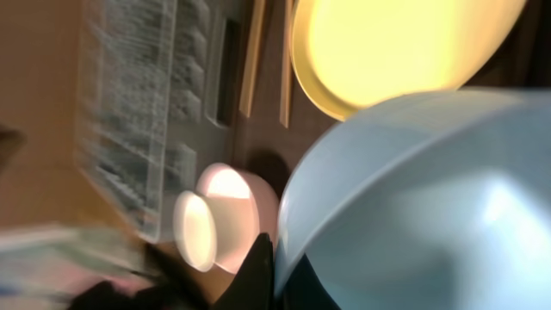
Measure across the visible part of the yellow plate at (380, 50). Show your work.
Real size ≈ 16.6 cm
Edges: (292, 60), (486, 60)
Size in pixels = 486 - 292 = 194 px
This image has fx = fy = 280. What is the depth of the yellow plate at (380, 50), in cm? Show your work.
Distance from the camera = focal length × real size / size in pixels = 280 × 16.6 / 194 = 24.0 cm
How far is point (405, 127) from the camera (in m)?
0.074
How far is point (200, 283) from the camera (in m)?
0.476
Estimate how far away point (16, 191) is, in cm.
76.7
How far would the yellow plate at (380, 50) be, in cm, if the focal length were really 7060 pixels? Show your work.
Distance from the camera = focal length × real size / size in pixels = 7060 × 16.6 / 194 = 604.1 cm
